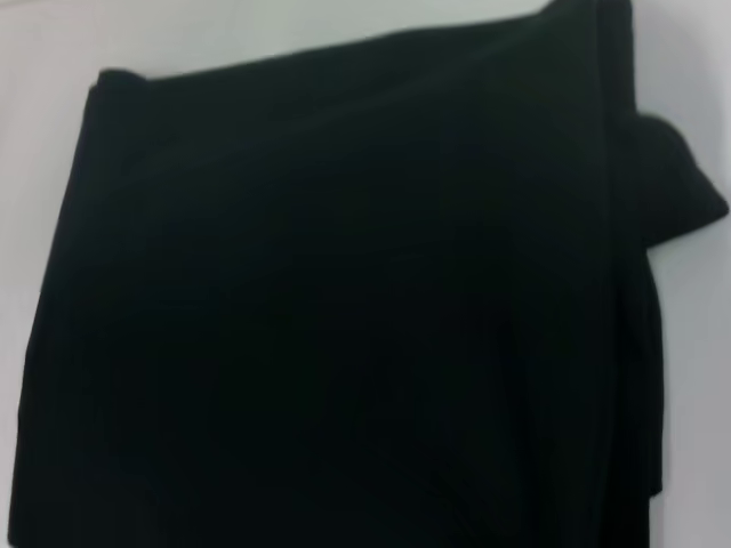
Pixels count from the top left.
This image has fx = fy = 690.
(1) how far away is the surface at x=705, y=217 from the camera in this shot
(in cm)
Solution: About 23.3 cm
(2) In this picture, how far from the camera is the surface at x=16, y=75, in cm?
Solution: About 43.2 cm
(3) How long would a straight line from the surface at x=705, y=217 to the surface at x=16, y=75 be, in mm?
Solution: About 400 mm
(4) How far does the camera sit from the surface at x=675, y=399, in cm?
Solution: About 22.3 cm
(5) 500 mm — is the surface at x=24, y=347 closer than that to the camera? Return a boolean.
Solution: True
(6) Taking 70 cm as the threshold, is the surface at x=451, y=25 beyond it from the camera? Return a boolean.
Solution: False
